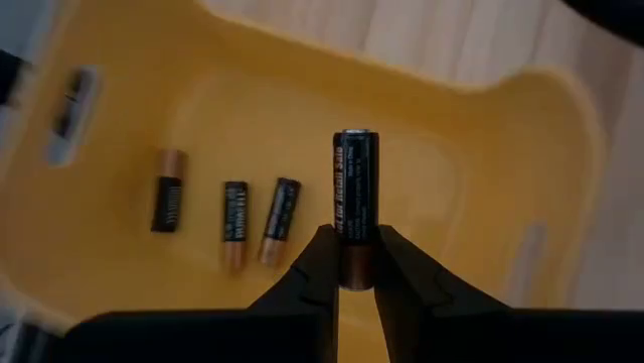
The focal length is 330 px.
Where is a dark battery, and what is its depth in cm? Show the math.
Pixel: (235, 188)
Edge pixels: (233, 270), (236, 182)
Size in the image = √((236 - 233)² + (270 - 182)²) = 88 px
Actual size ≈ 4.8 cm
Distance = focal length × actual size / size in the image = 330 × 4.8 / 88 = 18.0 cm
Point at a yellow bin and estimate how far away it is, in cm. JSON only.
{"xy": [217, 90], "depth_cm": 19.0}
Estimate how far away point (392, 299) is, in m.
0.08
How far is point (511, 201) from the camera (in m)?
0.17
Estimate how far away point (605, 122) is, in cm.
17.1
